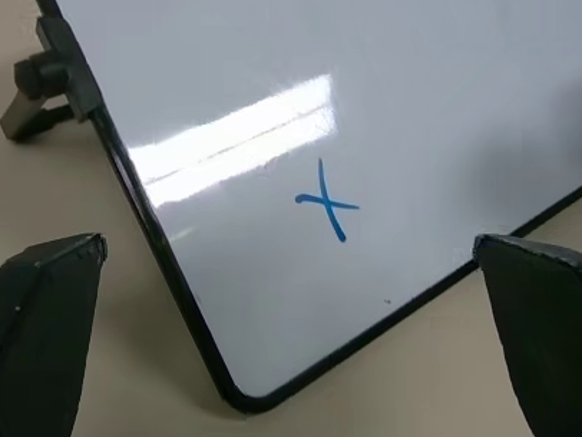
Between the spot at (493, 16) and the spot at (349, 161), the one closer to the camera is the spot at (349, 161).
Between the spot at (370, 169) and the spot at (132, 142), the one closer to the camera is the spot at (132, 142).
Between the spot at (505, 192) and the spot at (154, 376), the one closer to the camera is the spot at (154, 376).
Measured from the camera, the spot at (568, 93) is 28.4 cm away.
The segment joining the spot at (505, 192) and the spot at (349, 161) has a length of 7.9 cm.
